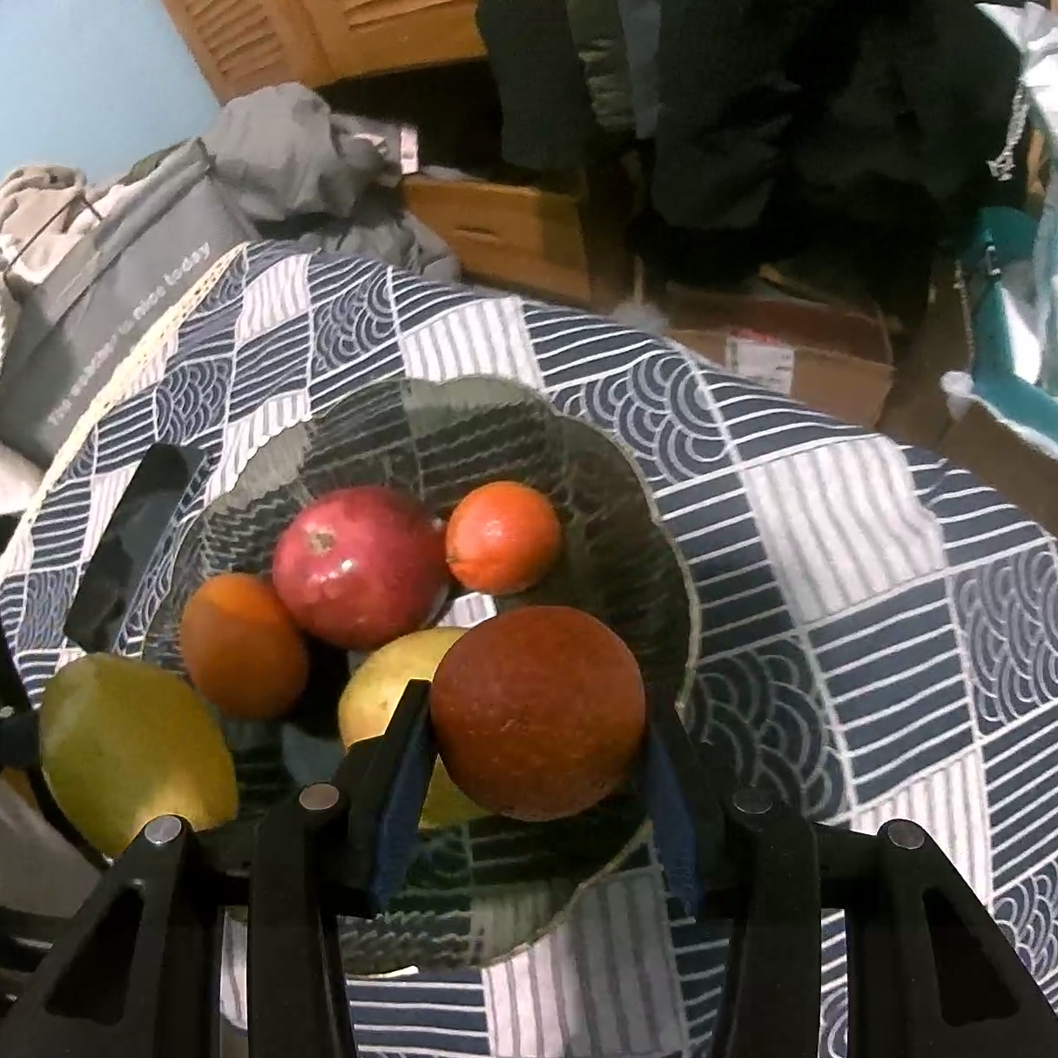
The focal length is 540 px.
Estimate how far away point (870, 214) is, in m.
0.337
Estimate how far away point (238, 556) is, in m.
0.266
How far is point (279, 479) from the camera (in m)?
0.278
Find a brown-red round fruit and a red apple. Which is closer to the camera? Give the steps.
Brown-red round fruit: pixel (539, 693), depth: about 10.0 cm
Red apple: pixel (360, 576), depth: about 19.3 cm
Depths: 10.0 < 19.3
Answer: brown-red round fruit
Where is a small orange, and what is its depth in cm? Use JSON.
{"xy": [244, 654], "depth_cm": 19.0}
